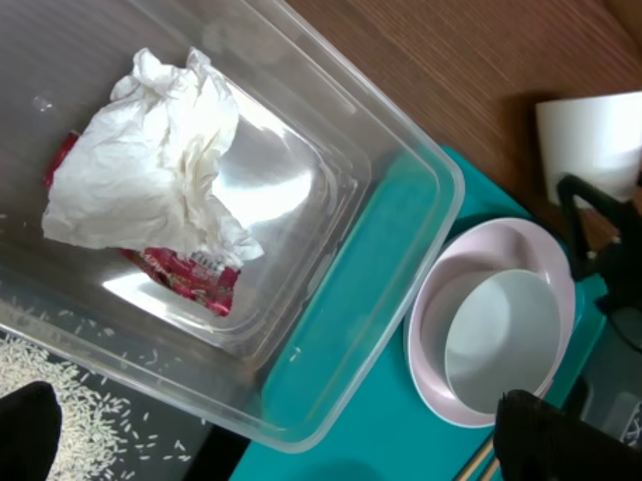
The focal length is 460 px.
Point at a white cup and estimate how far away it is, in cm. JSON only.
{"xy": [594, 127], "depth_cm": 33.6}
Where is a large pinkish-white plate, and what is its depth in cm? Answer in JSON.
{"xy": [507, 244], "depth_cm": 39.7}
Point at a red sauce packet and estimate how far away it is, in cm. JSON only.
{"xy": [198, 279], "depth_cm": 28.1}
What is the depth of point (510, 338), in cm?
40.9
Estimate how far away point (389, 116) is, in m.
0.240
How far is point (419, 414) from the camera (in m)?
0.407
